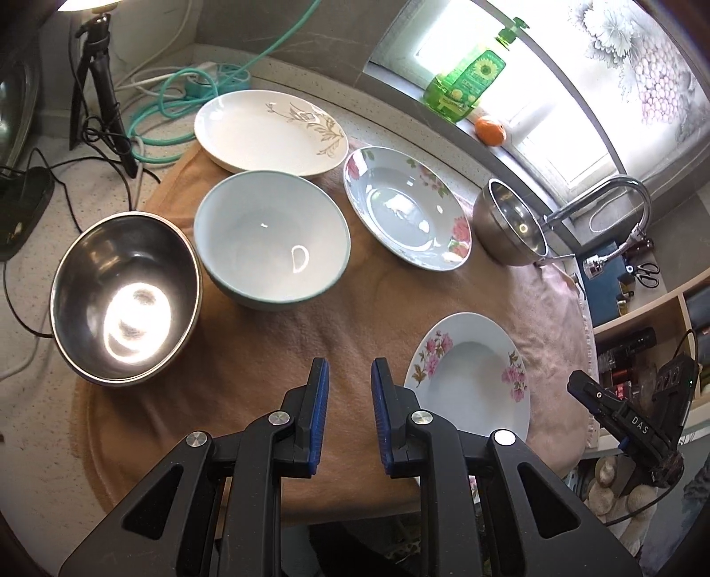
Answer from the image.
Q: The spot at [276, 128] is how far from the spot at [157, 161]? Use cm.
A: 15.2 cm.
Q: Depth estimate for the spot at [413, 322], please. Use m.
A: 0.267 m.
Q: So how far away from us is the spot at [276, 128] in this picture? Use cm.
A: 28.7 cm.
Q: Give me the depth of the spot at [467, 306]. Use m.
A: 0.308 m.
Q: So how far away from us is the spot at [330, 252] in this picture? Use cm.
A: 19.8 cm.
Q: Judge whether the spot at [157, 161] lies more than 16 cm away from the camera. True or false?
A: True.
